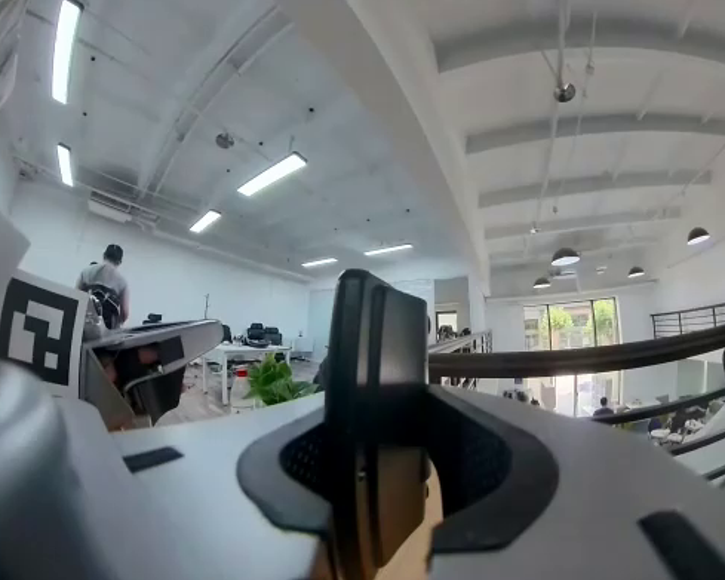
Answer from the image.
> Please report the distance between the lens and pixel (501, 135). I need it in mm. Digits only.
2484
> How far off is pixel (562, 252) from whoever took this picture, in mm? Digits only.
2971
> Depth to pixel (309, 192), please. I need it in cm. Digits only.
444.5
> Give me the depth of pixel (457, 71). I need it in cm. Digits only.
155.7
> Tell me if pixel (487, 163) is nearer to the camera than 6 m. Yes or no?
yes
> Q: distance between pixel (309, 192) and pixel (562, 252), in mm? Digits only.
5045
